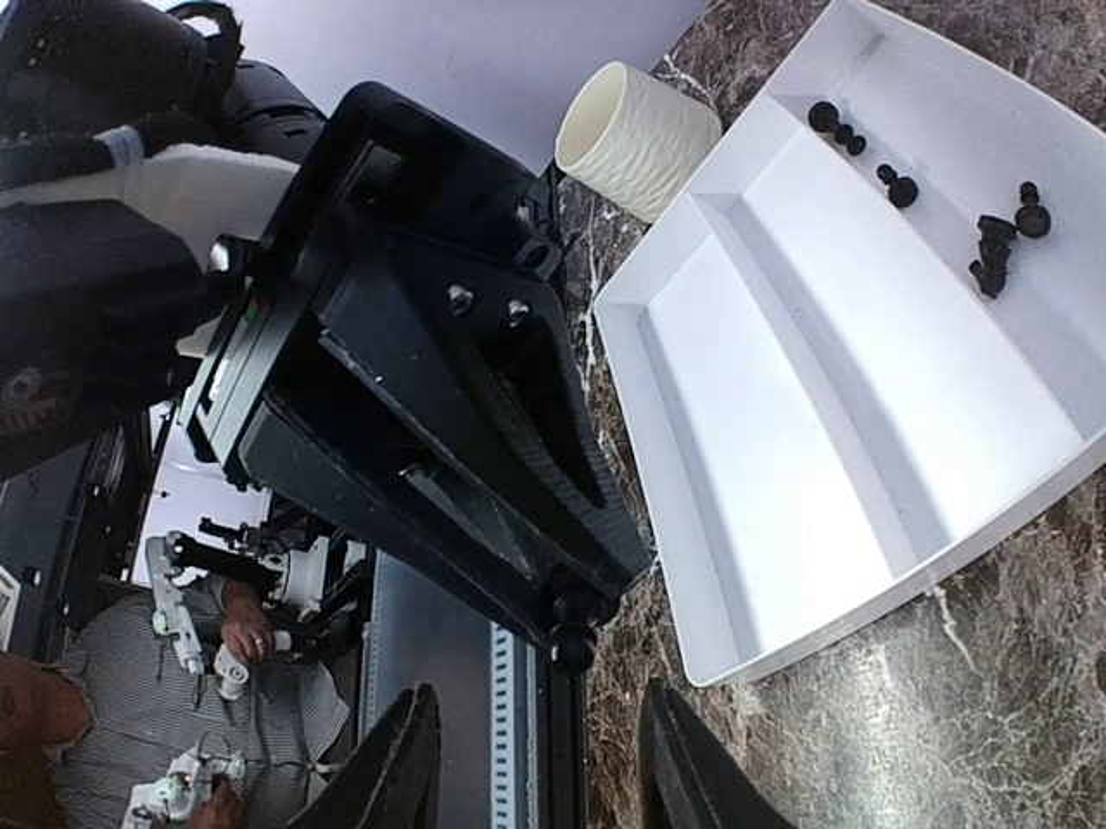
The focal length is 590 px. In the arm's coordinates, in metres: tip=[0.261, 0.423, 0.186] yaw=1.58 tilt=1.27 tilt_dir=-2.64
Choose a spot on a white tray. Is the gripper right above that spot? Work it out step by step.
White tray: pixel (851, 422)
Going straight down, the gripper lands at: (928, 686)
Gap right in the image ~ -0.006 m
Gap up in the image ~ 0.118 m
Image right, in the arm's axes = (cos(yaw), sin(yaw)) = (cos(1.58), sin(1.58)) = (-0.009, 1.000)
Image up, in the arm's axes = (-sin(yaw), cos(yaw)) = (-1.000, -0.009)
Move = gap right * image right + gap up * image up = -0.006 * (-0.009, 1.000) + 0.118 * (-1.000, -0.009) = (-0.118, -0.007) m
Target = tip + move = (0.261, 0.423) + (-0.118, -0.007) = (0.143, 0.416) m
Length of the move = sqrt((-0.118)**2 + (-0.007)**2) = 0.118 m
Lined up (within 0.02 m)? 0.118 >= 0.02, so no
